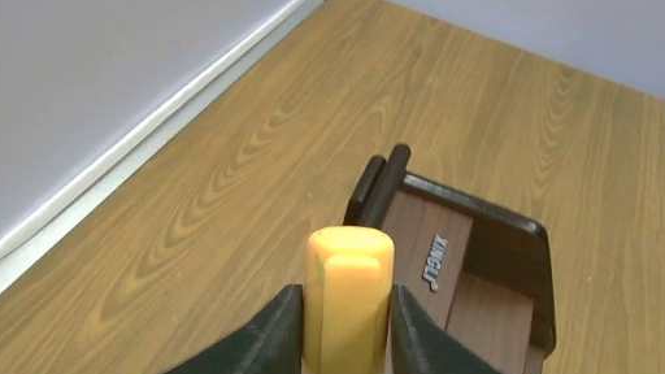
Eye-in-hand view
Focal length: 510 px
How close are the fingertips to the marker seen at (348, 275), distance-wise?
About 0.8 inches.
